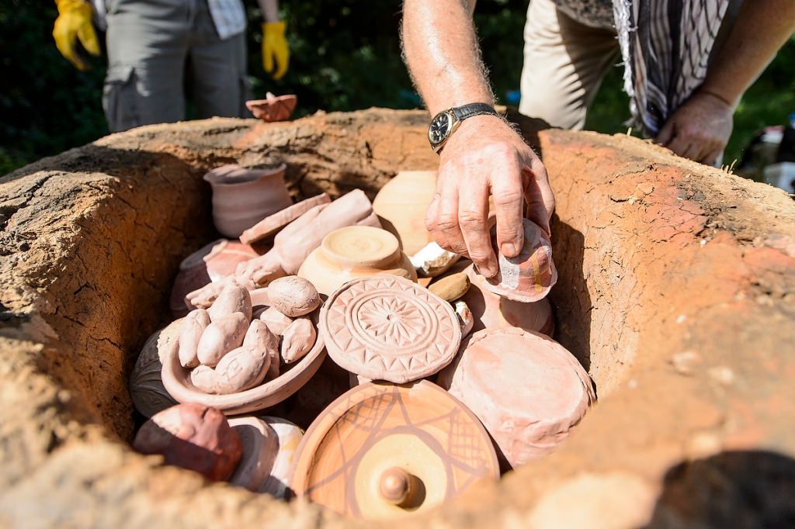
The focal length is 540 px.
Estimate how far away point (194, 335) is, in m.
0.51
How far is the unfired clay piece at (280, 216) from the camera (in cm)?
70.2
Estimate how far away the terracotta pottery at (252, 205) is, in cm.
76.8
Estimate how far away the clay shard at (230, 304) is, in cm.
53.9
